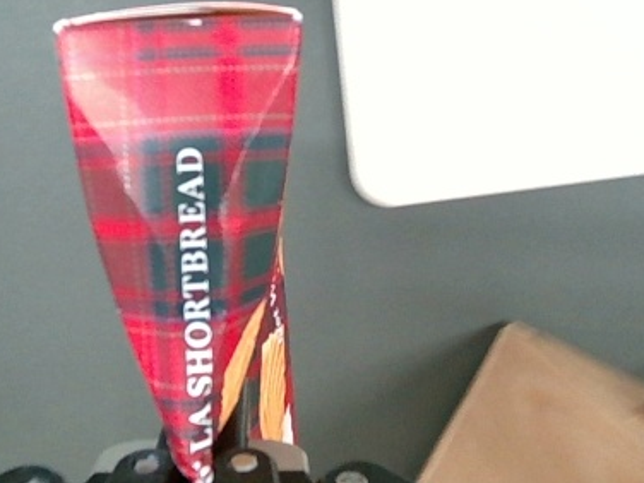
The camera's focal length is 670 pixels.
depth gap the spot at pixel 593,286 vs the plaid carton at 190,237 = 502 millimetres.
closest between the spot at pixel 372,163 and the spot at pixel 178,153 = The spot at pixel 178,153.
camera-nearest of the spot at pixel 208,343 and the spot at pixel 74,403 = The spot at pixel 208,343.
